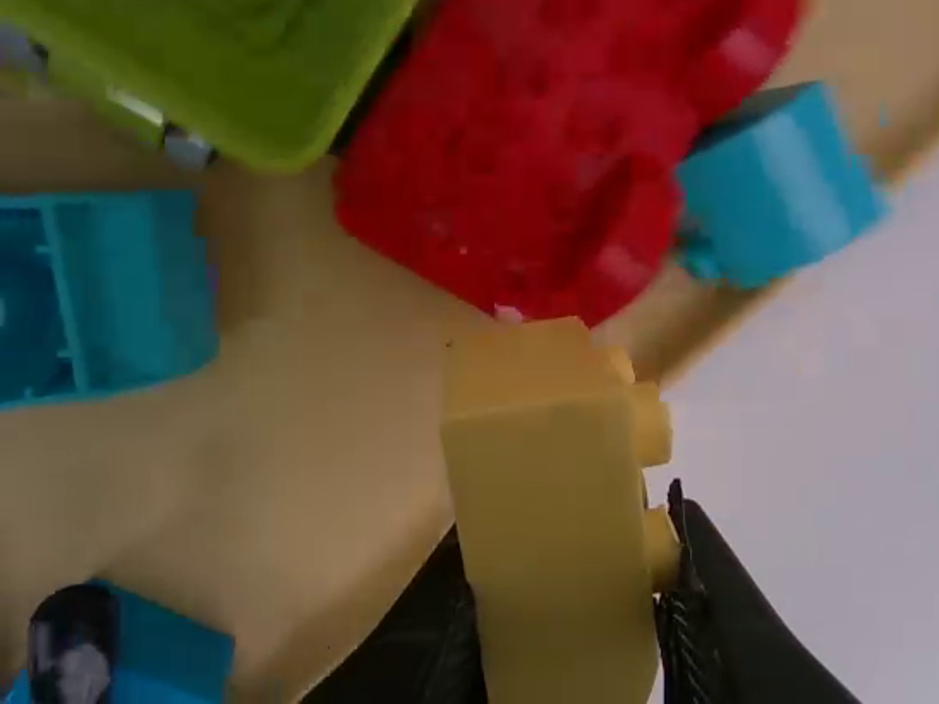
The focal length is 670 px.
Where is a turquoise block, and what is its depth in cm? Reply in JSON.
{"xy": [780, 193], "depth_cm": 12.7}
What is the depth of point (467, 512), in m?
0.069
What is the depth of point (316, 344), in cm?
13.5
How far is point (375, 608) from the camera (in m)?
0.147
